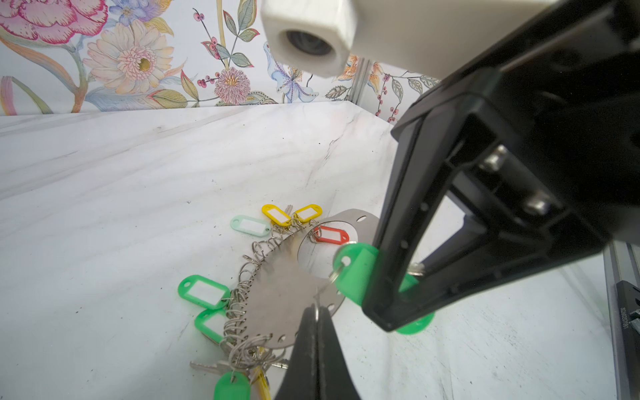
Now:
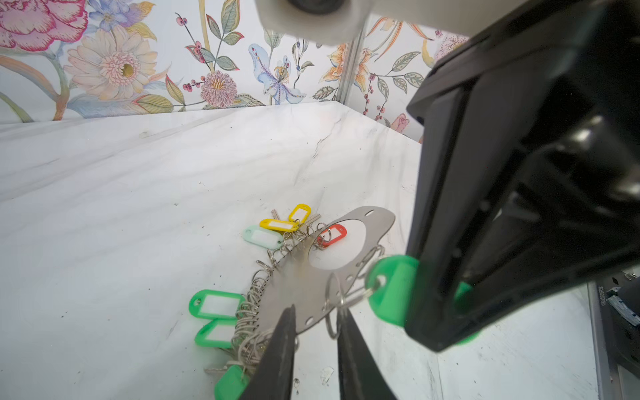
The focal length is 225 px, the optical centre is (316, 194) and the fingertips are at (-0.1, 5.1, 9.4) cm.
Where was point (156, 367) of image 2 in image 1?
[156, 363]
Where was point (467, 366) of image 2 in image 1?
[482, 386]
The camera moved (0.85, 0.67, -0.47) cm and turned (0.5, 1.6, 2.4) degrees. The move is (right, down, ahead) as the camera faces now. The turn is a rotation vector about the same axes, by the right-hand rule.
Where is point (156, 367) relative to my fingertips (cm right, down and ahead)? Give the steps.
In image 1: (156, 363)
Lens distortion: small
Without the rotation = (156, 363) rotated by (-0.5, -1.6, -2.4) degrees = (153, 376)
Shift in y = 376 − 367 = 9 px, too small to triangulate
Depth by eye ≈ 16.1 cm
Right of the camera ≈ -11.5 cm
Down from the camera ≈ 11.6 cm
From the fingertips = (right, down, depth) − fingertips = (-11.5, 11.6, 16.1) − (-0.1, 5.1, 9.4) = (-11.4, 6.5, 6.7) cm
Between the fingers? no
